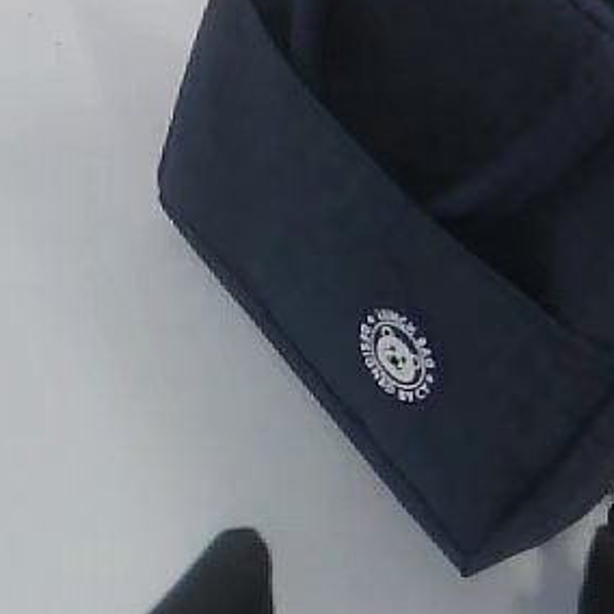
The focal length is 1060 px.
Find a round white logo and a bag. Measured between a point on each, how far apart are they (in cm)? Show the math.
Round white logo: pixel (396, 353), depth ≈ 35.8 cm
Bag: pixel (517, 152), depth ≈ 29.5 cm
Gap across the image ≈ 6.7 cm
Depth gap = 35.8 - 29.5 = 6.3 cm
Straight-line distance = sqrt(gap across the image^2 + depth gap^2) = sqrt(6.7^2 + 6.3^2) = 9.2 cm
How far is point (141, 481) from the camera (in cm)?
38.3
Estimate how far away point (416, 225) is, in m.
0.328
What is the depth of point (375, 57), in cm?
31.9
